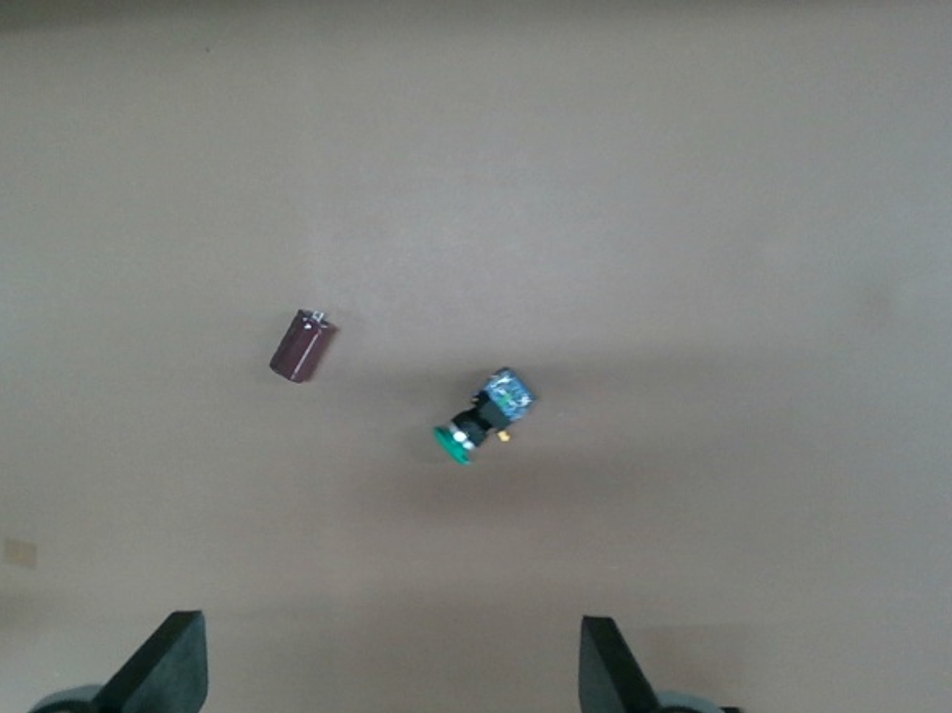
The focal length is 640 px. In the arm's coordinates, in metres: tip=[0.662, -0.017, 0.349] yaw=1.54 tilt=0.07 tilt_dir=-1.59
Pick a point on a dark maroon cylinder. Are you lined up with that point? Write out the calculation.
Dark maroon cylinder: pixel (310, 333)
Going straight down, the gripper lands at: (450, 425)
Gap right in the image ≈ -0.106 m
Gap up in the image ≈ 0.072 m
Image right, in the arm's axes = (cos(yaw), sin(yaw)) = (cos(1.54), sin(1.54)) = (0.031, 1.000)
Image up, in the arm's axes = (-sin(yaw), cos(yaw)) = (-1.000, 0.031)
Move = gap right × image right + gap up × image up = -0.106 × (0.031, 1.000) + 0.072 × (-1.000, 0.031) = (-0.075, -0.104) m
New position = tip + move = (0.662, -0.017) + (-0.075, -0.104) = (0.587, -0.121) m
Length of the move = √((-0.075)² + (-0.104)²) = 0.128 m
Lined up (within 0.02 m)? 0.128 ≥ 0.02, so no
